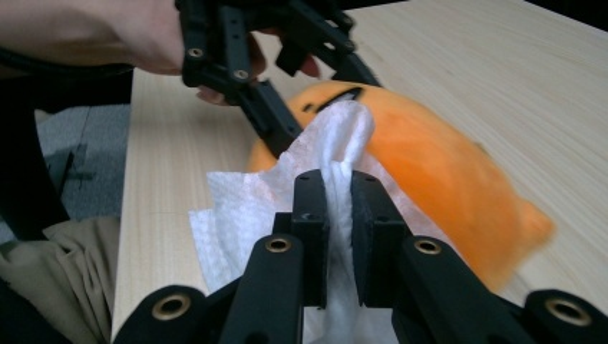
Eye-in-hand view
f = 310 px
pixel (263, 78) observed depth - 13.9 in.
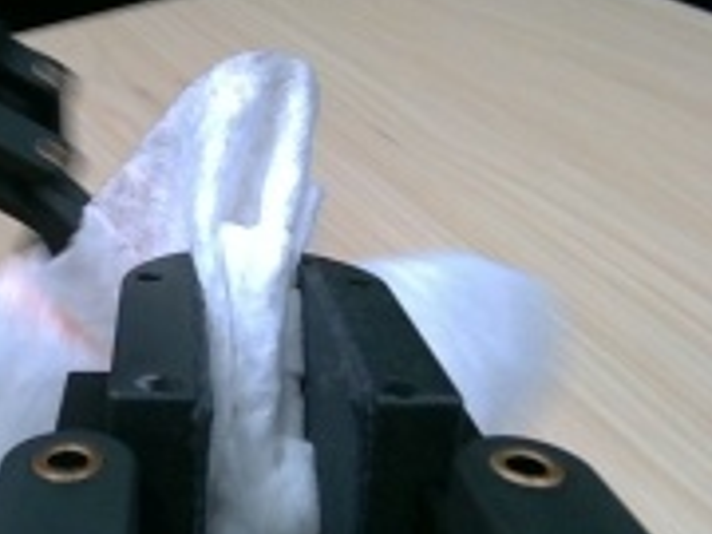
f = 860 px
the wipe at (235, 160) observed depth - 4.9 in.
